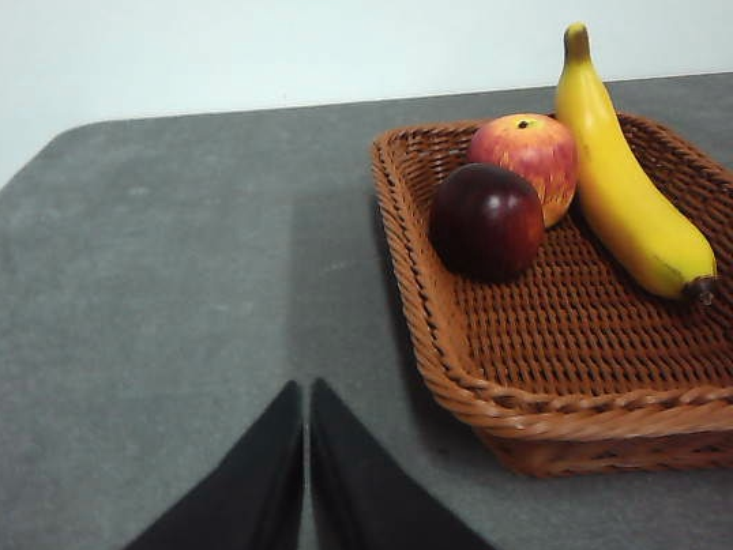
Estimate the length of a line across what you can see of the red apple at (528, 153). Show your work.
Physical span ≈ 6.8 cm
Opposite edges: (490, 121), (574, 192)
Span in pixels = √((574 - 490)² + (192 - 121)²) = 110 px
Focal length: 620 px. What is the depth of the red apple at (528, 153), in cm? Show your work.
Depth = focal length × physical span / span in pixels = 620 × 6.8 / 110 = 38.3 cm
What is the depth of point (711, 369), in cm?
28.4
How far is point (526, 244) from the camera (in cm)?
33.4
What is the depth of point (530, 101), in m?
0.668
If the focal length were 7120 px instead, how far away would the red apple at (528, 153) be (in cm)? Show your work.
Depth = focal length × physical span / span in pixels = 7120 × 6.8 / 110 = 440.1 cm
